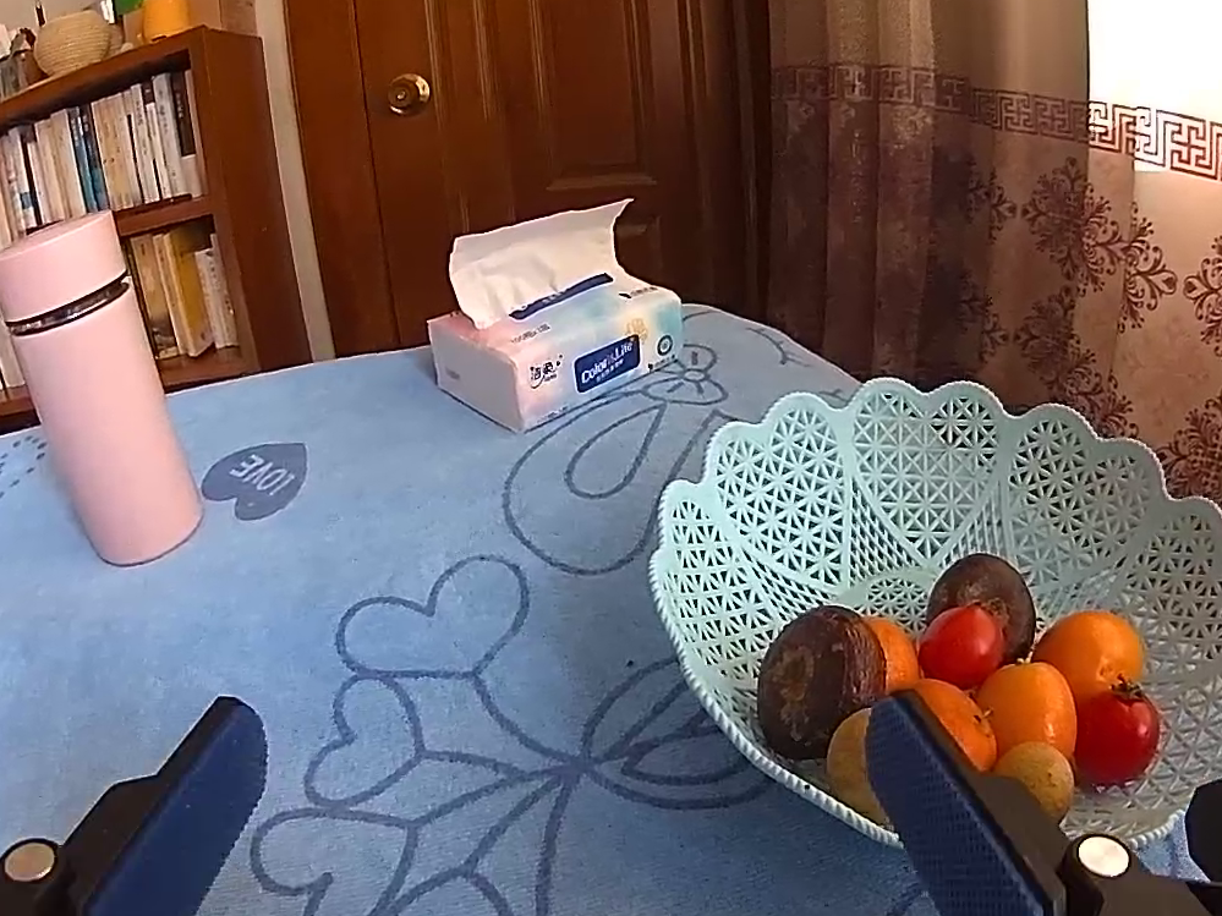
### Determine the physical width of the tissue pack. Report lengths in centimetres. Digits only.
14.3

